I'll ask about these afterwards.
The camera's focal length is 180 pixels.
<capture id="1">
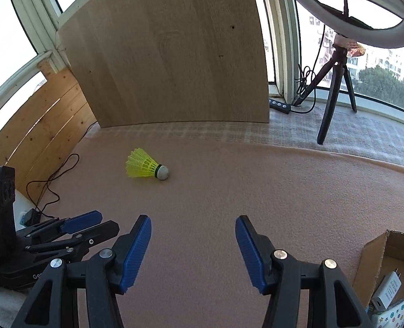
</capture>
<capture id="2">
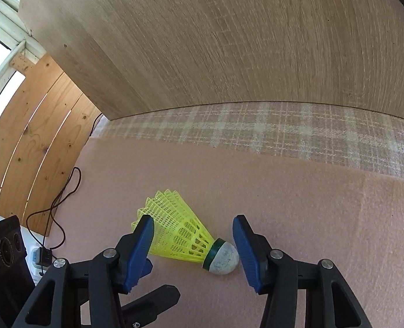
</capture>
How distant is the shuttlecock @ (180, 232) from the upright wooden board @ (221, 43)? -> 0.181 m
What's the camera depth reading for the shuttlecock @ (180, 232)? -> 0.124 m
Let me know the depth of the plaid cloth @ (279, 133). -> 0.167 m
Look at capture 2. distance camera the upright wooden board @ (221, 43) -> 0.154 m
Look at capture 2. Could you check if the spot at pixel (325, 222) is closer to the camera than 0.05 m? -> no
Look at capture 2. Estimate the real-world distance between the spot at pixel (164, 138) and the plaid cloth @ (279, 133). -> 0.155 m
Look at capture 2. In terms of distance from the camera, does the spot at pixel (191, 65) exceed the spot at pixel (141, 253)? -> yes
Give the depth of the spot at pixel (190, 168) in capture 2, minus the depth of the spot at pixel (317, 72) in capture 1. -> -0.078 m
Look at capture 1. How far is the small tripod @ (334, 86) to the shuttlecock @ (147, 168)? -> 0.388 m
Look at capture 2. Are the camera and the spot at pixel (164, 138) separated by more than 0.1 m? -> yes
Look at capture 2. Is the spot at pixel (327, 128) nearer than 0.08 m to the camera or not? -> no
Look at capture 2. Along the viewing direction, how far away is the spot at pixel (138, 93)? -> 0.273 m
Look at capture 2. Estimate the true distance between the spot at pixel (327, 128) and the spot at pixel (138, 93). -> 0.276 m
